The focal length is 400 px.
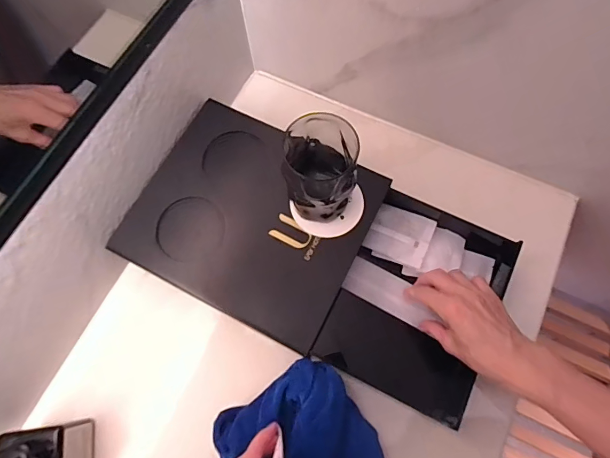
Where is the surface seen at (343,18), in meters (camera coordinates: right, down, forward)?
(0.044, -0.241, 0.464)

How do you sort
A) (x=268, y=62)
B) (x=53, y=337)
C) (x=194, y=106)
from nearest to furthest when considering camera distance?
(x=53, y=337)
(x=194, y=106)
(x=268, y=62)

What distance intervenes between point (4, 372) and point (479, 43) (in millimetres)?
597

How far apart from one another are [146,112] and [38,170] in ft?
0.792

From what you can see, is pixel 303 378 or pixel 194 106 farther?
pixel 194 106

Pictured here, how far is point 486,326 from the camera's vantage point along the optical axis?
0.385m

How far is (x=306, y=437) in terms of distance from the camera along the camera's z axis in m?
0.381

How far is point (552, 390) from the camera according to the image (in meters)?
0.347

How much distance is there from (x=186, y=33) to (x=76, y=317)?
350mm

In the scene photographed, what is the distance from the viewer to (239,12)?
0.525 meters

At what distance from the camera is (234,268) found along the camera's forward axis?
1.487 ft

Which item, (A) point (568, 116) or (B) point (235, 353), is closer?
(A) point (568, 116)

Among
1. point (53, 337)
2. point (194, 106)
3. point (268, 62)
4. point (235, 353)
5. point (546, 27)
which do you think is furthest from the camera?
point (235, 353)

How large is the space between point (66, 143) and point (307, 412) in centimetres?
31.1

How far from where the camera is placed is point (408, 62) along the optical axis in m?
0.474

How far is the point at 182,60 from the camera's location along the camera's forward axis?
45.3cm

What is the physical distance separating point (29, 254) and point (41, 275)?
0.035 m

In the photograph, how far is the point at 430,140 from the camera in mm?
577

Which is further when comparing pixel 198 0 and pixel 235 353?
pixel 235 353

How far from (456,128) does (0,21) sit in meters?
0.636

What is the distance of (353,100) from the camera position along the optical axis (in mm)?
593

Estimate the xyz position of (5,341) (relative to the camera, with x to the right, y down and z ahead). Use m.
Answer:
(-0.293, 0.110, 0.395)

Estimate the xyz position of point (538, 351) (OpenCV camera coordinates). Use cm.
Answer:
(21.3, 11.1, 36.8)
